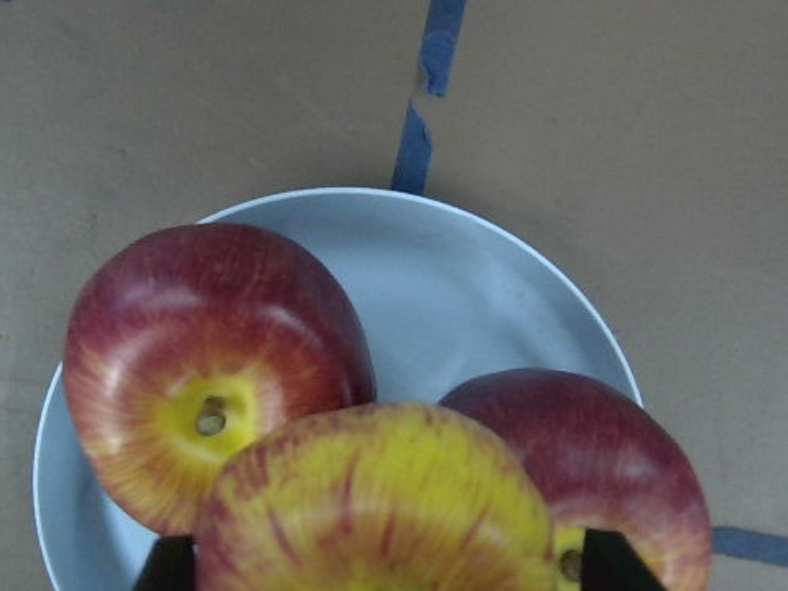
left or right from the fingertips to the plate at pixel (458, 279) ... right
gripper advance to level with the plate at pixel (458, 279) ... 7.3 cm
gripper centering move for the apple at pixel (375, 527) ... left: 0.4 cm / up: 2.5 cm
